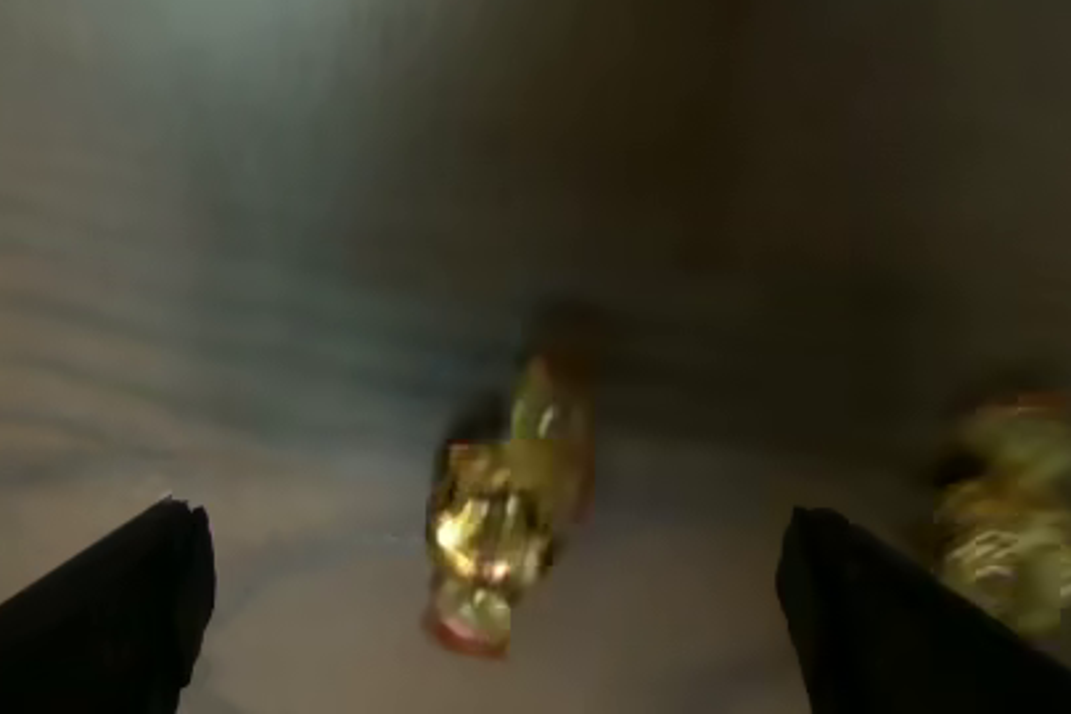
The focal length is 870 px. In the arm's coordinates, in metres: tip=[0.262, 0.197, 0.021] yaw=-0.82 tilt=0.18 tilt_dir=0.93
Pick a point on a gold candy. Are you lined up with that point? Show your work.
Gold candy: pixel (506, 498)
Spot straight below the gripper: (520, 360)
Offset right in the image ≈ -0.002 m
Offset up in the image ≈ -0.017 m
Image right, in the arm's axes = (cos(yaw), sin(yaw)) = (cos(-0.82), sin(-0.82)) = (0.682, -0.731)
Image up, in the arm's axes = (-sin(yaw), cos(yaw)) = (0.731, 0.682)
Move = offset right * image right + offset up * image up = -0.002 * (0.682, -0.731) + (-0.017) * (0.731, 0.682) = (-0.014, -0.010) m
New position = tip + move = (0.262, 0.197) + (-0.014, -0.010) = (0.248, 0.187) m
Length of the move = sqrt((-0.014)^2 + (-0.010)^2) = 0.017 m
Lined up (within 0.02 m)? 0.017 < 0.02, so yes
